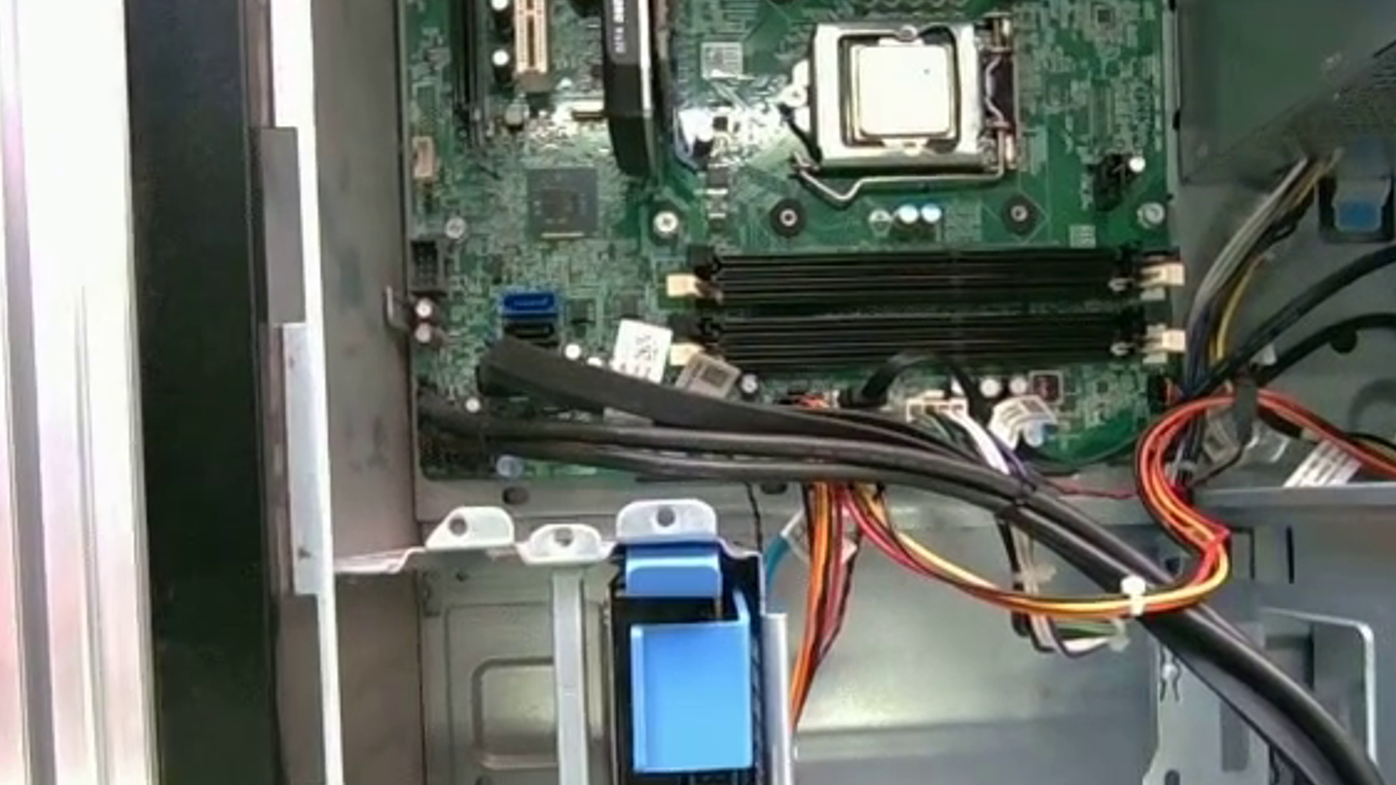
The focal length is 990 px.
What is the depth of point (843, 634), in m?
0.335
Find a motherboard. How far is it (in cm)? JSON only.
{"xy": [729, 162], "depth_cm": 31.4}
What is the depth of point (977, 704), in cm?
33.7
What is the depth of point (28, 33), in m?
0.325
